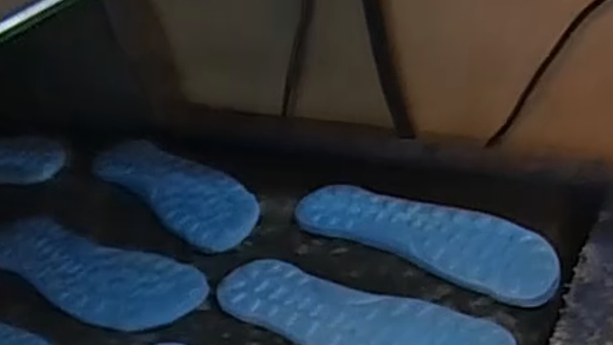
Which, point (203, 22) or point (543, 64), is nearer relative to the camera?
point (543, 64)

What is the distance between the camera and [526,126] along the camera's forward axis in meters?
0.712

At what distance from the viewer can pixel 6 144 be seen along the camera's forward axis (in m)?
0.914

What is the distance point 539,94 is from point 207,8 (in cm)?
35.0

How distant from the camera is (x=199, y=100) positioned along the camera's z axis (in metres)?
0.911

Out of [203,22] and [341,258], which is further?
[203,22]

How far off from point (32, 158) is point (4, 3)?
0.546 meters

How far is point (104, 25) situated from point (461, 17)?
1.271 feet

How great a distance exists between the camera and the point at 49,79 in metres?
0.893

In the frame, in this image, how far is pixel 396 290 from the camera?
60.5 cm

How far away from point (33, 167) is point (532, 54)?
1.681ft

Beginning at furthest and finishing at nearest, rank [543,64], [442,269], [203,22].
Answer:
[203,22]
[543,64]
[442,269]

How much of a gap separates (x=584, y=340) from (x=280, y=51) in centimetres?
43.4

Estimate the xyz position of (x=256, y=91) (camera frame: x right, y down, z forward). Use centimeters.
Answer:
(-5.0, -8.3, 86.0)

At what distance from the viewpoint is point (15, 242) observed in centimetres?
75.2

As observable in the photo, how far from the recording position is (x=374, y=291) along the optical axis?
58.9 cm

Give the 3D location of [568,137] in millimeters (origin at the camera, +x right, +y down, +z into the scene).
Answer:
(238, -33, 700)

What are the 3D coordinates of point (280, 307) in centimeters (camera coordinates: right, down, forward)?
(-1.8, 10.2, 60.0)

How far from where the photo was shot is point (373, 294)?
58.7cm

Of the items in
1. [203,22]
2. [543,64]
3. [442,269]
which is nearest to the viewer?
[442,269]

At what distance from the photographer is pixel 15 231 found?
767mm

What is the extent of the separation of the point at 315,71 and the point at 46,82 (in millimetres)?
290
